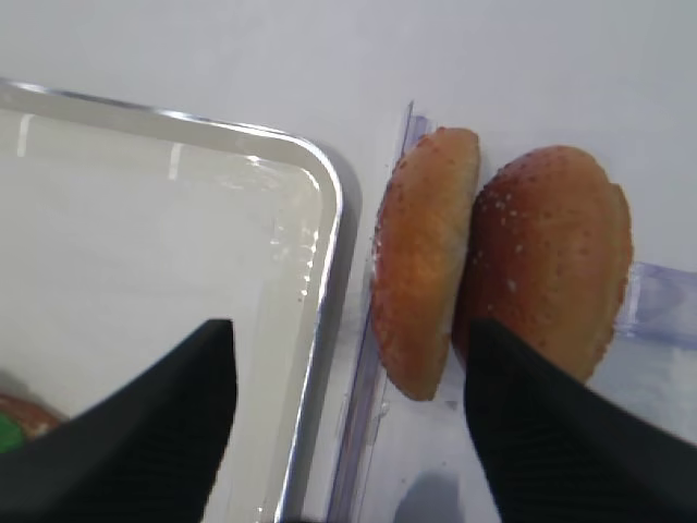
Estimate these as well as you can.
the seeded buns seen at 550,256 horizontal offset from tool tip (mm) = right: 55
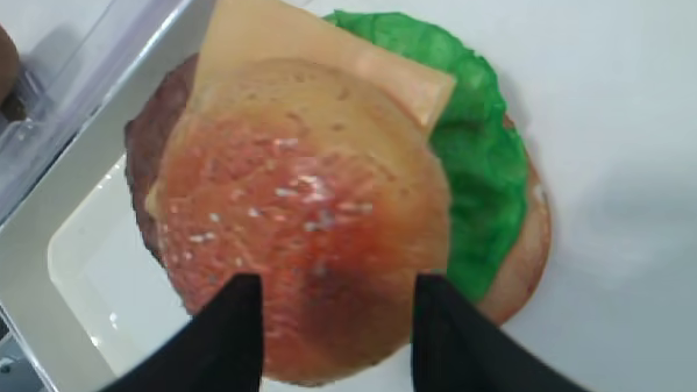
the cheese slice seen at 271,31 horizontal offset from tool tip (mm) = left: 19
